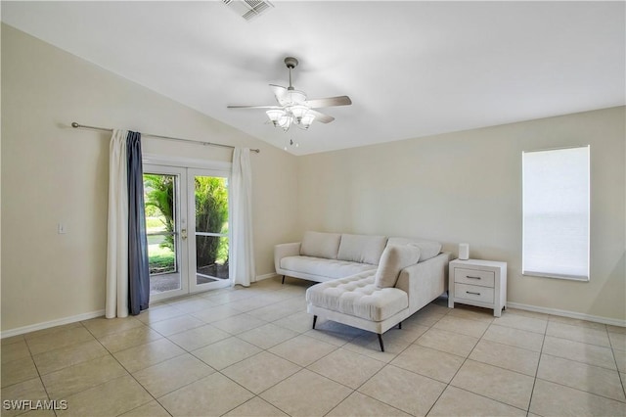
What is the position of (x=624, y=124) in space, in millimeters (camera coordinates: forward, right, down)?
(3281, 3381, -908)

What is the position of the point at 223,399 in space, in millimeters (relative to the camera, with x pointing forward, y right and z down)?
(2186, -647, 1382)

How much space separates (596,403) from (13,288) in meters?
5.36

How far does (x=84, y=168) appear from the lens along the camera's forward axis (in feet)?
12.3

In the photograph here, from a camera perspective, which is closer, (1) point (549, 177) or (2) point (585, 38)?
(2) point (585, 38)

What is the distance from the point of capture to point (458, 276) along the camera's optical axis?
155 inches

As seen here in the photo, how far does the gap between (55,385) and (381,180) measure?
461 centimetres

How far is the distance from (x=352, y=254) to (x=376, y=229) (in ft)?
2.05

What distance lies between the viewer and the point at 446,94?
11.5ft

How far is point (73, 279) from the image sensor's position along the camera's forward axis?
368 centimetres

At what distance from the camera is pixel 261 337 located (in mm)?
3217

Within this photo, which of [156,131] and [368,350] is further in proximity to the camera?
[156,131]

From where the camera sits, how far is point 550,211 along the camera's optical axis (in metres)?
3.71

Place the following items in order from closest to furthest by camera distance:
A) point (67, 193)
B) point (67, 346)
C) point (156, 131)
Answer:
point (67, 346)
point (67, 193)
point (156, 131)

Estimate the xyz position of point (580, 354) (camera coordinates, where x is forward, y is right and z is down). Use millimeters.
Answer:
(2742, 2426, 1326)

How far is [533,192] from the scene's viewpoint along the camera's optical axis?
150 inches

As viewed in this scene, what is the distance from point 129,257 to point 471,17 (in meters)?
4.48

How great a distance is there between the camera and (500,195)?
400 centimetres

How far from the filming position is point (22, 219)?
3340 mm

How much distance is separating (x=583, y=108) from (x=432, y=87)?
5.64 feet

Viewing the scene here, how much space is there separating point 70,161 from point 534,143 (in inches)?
224

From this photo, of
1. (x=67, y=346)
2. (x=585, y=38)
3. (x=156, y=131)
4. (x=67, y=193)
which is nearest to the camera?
(x=585, y=38)

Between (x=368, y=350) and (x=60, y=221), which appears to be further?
(x=60, y=221)
